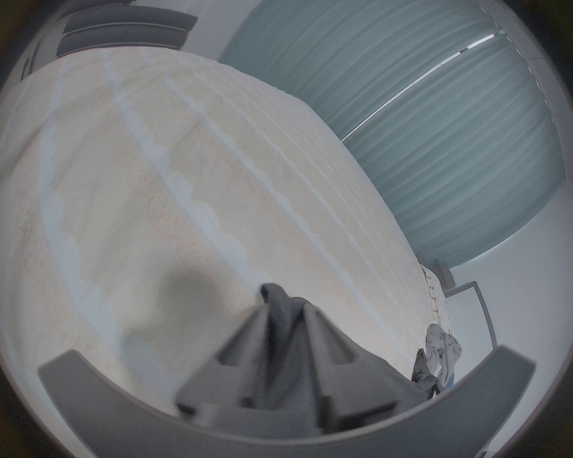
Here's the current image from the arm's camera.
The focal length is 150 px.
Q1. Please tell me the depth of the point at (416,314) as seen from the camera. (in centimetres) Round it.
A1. ~34 centimetres

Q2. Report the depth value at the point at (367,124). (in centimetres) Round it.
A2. ~99 centimetres

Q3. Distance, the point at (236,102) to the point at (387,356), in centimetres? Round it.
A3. ~45 centimetres

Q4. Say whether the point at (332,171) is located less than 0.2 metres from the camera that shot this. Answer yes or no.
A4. No

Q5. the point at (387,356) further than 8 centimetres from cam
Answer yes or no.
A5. Yes

